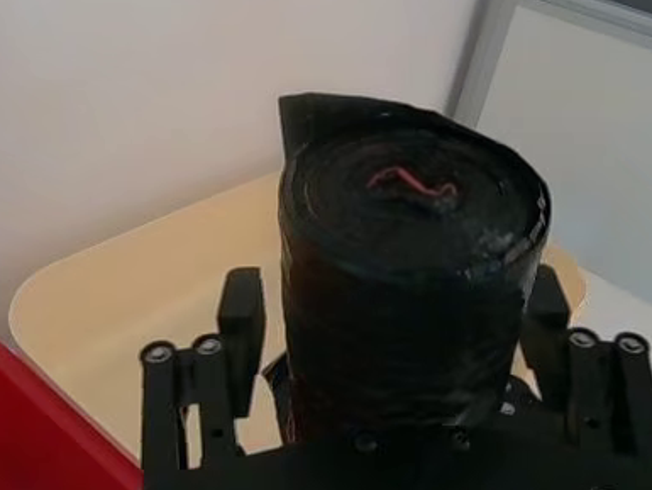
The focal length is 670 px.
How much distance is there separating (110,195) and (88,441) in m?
0.182

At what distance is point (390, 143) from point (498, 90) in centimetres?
74.5

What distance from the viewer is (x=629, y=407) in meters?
0.137

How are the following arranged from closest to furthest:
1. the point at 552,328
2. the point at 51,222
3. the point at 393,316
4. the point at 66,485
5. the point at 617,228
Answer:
the point at 393,316
the point at 552,328
the point at 66,485
the point at 51,222
the point at 617,228

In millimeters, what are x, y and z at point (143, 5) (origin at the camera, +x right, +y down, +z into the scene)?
(-110, -144, 408)

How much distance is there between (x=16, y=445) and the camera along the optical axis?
0.382m

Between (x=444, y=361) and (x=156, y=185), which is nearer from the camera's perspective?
(x=444, y=361)

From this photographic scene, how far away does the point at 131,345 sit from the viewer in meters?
0.470

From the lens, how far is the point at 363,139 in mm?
137

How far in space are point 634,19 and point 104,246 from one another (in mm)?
608

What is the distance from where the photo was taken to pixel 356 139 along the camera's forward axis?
0.449ft

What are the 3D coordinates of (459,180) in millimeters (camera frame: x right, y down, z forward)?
(27, -13, 131)

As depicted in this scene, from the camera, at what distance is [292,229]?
12.2cm

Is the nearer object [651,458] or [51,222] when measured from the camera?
[651,458]

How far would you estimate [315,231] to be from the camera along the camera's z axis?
0.119 metres

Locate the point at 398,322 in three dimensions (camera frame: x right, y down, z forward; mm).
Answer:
(13, 14, 117)

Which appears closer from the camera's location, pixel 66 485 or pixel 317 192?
pixel 317 192

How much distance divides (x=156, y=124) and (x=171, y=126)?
0.014m

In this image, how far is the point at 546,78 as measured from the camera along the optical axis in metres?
0.792

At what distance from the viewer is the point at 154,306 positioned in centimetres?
48.5

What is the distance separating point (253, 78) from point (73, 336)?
232 mm

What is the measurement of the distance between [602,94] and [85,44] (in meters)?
0.598

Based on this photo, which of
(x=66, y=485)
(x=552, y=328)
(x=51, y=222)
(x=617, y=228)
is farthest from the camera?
(x=617, y=228)
